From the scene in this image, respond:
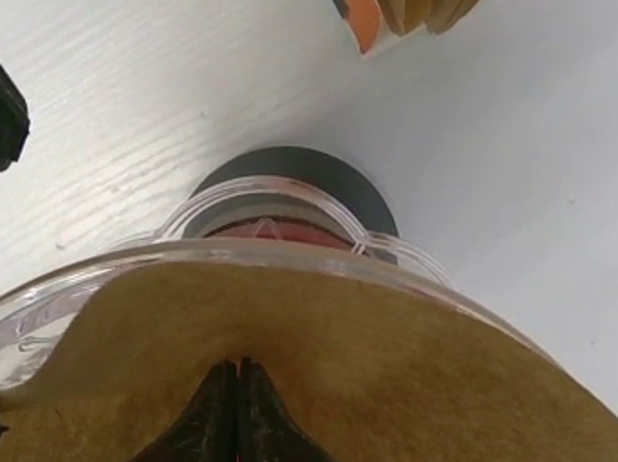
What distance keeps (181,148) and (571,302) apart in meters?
0.168

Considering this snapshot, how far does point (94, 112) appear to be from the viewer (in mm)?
277

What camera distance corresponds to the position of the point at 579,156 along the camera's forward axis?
0.923 ft

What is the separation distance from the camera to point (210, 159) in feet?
0.922

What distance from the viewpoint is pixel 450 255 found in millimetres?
289

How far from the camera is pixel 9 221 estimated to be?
0.935ft

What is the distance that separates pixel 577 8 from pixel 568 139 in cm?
4.8

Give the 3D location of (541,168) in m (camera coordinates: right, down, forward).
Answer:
(0.089, -0.024, 0.282)

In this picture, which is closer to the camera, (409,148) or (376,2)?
(376,2)

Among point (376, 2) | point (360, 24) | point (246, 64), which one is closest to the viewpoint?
point (376, 2)

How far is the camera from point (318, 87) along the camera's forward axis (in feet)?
0.904

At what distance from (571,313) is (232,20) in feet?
0.583

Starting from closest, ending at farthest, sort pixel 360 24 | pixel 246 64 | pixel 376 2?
pixel 376 2 → pixel 360 24 → pixel 246 64

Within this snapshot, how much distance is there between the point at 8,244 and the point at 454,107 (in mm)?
188

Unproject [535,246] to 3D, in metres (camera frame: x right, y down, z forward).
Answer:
(0.089, 0.007, 0.288)

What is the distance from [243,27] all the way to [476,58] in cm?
8.8

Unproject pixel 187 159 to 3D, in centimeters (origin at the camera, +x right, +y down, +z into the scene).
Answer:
(-4.9, -2.8, 28.1)

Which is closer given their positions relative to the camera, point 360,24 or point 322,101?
point 360,24

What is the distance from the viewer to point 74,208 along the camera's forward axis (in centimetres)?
28.4

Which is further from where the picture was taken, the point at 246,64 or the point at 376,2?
the point at 246,64

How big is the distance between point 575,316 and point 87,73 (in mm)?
218

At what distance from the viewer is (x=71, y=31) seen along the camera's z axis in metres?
0.271

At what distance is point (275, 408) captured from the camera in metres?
0.110
